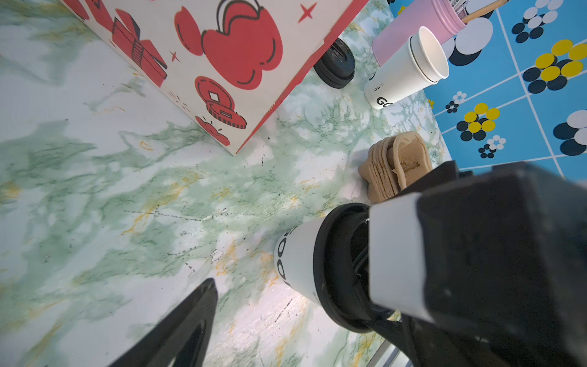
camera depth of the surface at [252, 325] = 207 mm
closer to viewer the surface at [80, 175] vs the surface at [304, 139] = the surface at [80, 175]
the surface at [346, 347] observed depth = 257 mm
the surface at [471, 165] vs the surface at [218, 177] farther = the surface at [471, 165]
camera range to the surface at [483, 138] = 563 mm
